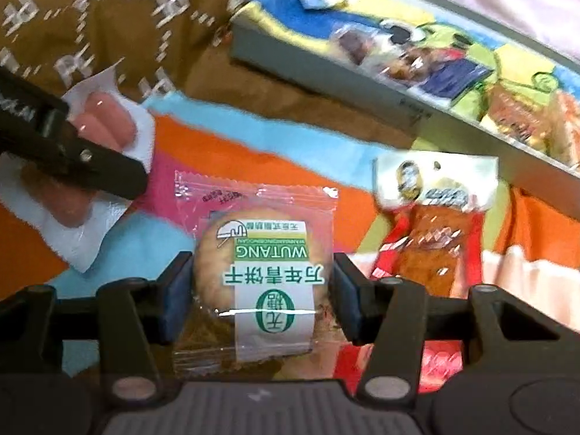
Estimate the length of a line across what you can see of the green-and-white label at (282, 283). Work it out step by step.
True size ≈ 2.7 cm
Edge pixels: (234, 292), (324, 277)
Size in pixels = sqrt((324 - 234)^2 + (292 - 277)^2) = 91 px
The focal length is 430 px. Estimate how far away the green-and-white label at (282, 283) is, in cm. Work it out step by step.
Depth = focal length * true size / size in pixels = 430 * 2.7 / 91 = 12.8 cm
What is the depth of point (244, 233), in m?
0.135
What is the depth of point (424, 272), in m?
0.225
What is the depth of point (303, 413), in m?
0.052
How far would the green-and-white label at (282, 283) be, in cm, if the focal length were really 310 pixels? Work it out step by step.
Depth = focal length * true size / size in pixels = 310 * 2.7 / 91 = 9.2 cm
